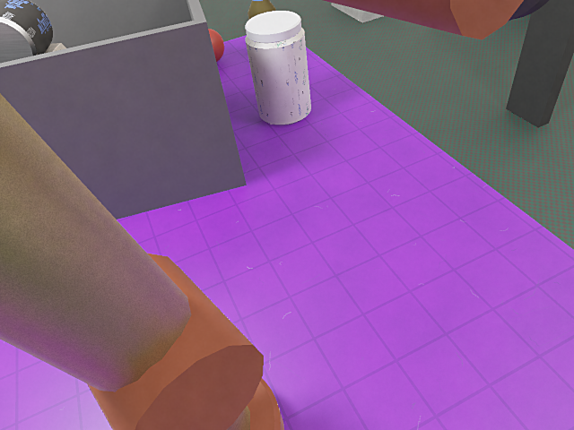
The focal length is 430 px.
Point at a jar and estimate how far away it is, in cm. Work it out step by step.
Location: (279, 66)
Edges: (270, 11), (291, 124)
Apparent size = √((291 − 270)² + (124 − 11)²) = 115 px
Real size ≈ 16.3 cm
Depth = focal length × real size ÷ apparent size = 430 × 16.3 ÷ 115 = 60.9 cm
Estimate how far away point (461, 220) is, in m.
0.501
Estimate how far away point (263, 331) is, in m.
0.431
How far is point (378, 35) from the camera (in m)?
2.521
